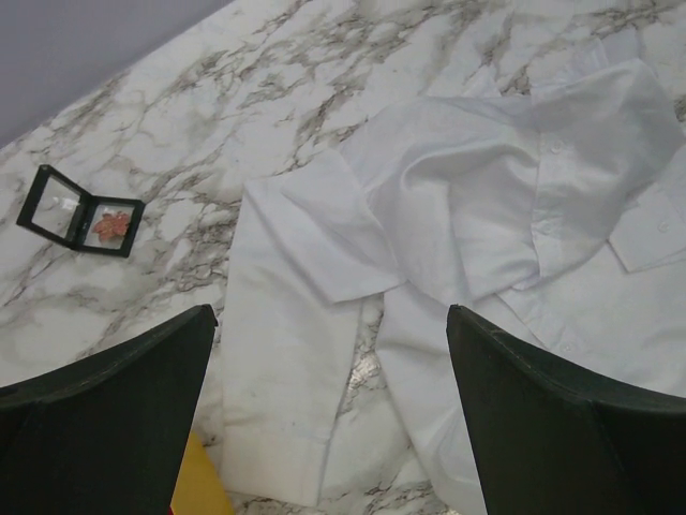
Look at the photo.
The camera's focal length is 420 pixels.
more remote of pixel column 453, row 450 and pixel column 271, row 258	pixel column 271, row 258
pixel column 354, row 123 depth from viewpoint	495 mm
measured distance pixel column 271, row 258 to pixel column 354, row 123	189 mm
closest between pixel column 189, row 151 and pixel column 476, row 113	pixel column 476, row 113
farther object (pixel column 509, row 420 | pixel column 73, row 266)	pixel column 73, row 266
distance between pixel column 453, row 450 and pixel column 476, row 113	305 mm
